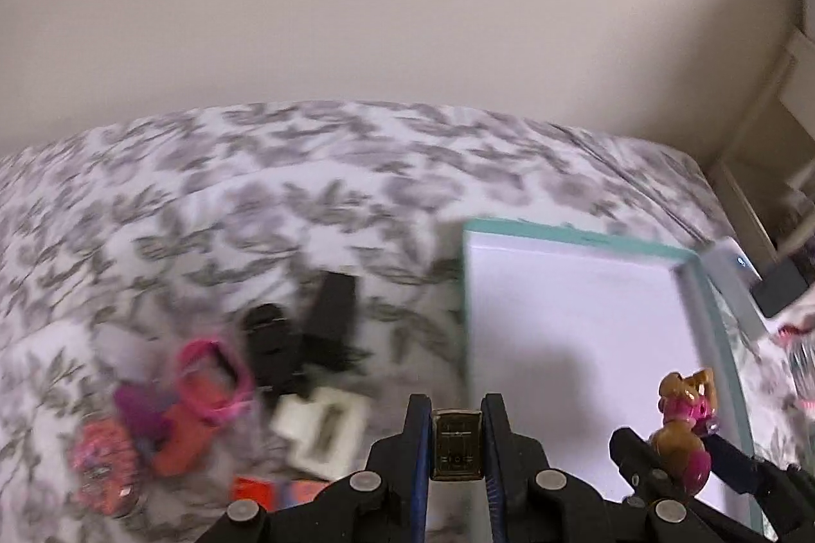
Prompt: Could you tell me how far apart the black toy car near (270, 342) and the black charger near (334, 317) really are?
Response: 4.6 cm

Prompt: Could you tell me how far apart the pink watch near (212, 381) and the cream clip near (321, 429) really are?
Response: 9.1 cm

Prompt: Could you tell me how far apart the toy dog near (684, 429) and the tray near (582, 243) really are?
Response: 19.3 cm

